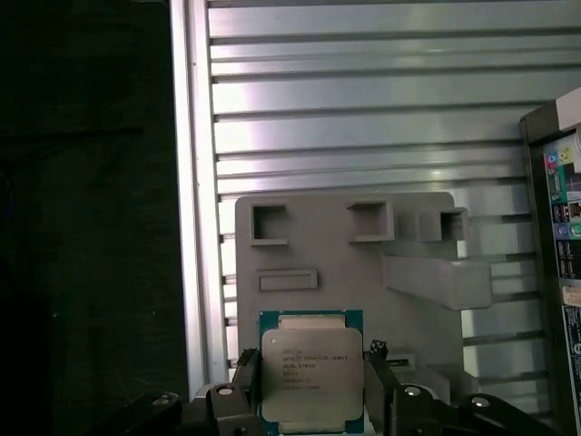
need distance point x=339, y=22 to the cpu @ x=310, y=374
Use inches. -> About 13.8 inches apart.
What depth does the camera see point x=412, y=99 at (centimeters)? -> Point x=412, y=99 sits about 36.8 centimeters away.
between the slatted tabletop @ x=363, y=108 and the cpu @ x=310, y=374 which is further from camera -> The slatted tabletop is deeper.
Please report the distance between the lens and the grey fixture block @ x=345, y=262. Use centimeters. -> About 34.8 centimeters.
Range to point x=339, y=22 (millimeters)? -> Estimated at 369 millimeters.
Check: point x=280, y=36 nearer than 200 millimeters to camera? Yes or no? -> no
